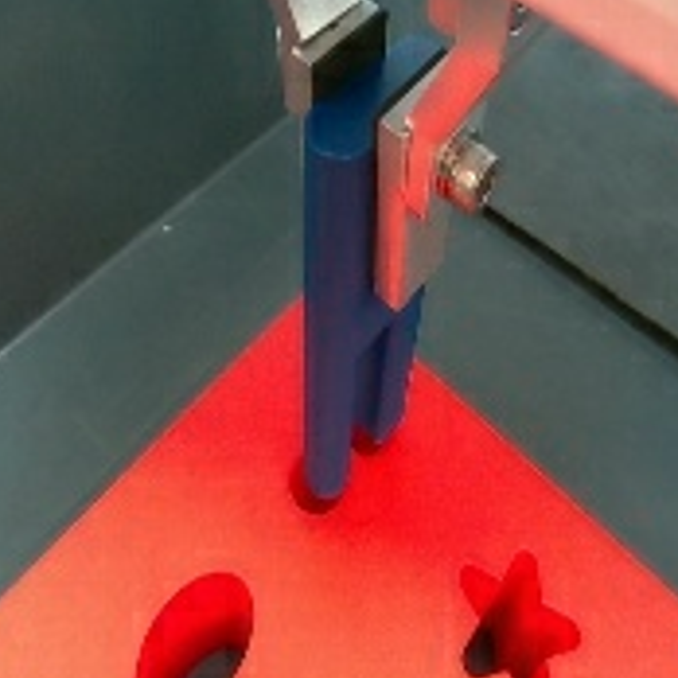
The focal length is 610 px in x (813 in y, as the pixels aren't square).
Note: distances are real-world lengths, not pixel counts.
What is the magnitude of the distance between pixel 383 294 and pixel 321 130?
0.033 m

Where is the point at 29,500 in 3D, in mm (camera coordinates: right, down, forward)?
(-124, 49, 240)

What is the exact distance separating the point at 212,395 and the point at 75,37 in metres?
0.143

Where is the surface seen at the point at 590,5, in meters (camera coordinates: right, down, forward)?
(0.029, -0.028, 0.069)

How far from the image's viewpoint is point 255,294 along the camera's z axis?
0.305 meters

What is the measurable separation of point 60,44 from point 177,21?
61mm

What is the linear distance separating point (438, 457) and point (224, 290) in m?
0.142

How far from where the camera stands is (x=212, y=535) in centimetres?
18.7

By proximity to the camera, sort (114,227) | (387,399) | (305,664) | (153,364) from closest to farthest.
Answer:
(305,664) → (387,399) → (153,364) → (114,227)

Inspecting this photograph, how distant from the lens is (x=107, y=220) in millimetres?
301

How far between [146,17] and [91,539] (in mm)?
191

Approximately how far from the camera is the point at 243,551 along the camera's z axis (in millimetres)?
185

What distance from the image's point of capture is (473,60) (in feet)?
0.347

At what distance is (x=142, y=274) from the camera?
305mm

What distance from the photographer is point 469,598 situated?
19.3 cm

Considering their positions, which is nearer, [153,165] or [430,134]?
[430,134]

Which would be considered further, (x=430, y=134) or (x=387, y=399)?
(x=387, y=399)

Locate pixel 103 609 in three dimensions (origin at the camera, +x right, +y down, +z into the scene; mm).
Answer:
(-68, 59, 173)

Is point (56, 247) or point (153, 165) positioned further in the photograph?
point (153, 165)

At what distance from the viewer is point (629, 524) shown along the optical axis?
0.258 metres

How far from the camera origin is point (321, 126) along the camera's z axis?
0.125 metres

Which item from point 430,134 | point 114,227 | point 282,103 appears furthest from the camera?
point 282,103
